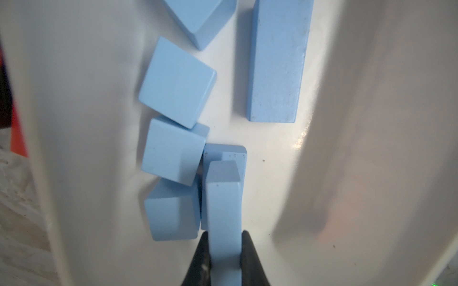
Q: To tow the cube near (174, 148) farther from the thin light-blue block near (280, 18), which way should the robot drag it, left or right?
[a] right
[b] left
A: b
Q: Splitting the image with a vertical line between the cube near (174, 148) and the thin light-blue block near (280, 18), is the cube near (174, 148) in the right or left part?
[a] left
[b] right
A: a
